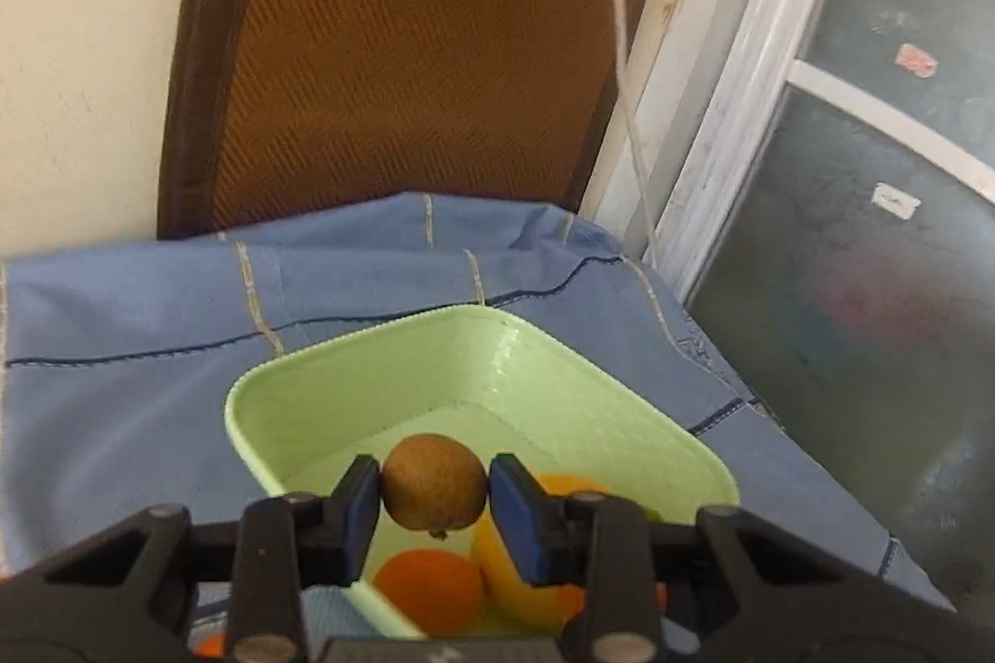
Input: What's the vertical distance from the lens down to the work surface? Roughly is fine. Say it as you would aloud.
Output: Twenty centimetres
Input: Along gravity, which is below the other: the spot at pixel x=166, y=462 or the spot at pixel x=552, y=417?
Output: The spot at pixel x=166, y=462
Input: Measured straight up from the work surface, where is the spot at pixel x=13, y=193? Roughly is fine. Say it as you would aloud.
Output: Five centimetres
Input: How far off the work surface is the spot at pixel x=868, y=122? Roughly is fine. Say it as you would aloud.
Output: Twenty-three centimetres
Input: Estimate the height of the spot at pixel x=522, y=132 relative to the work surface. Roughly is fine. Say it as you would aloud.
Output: Ten centimetres
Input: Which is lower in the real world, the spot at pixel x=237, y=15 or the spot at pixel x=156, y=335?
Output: The spot at pixel x=156, y=335
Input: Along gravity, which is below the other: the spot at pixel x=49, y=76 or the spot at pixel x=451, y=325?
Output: The spot at pixel x=451, y=325
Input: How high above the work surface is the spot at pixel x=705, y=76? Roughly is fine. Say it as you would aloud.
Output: Twenty centimetres
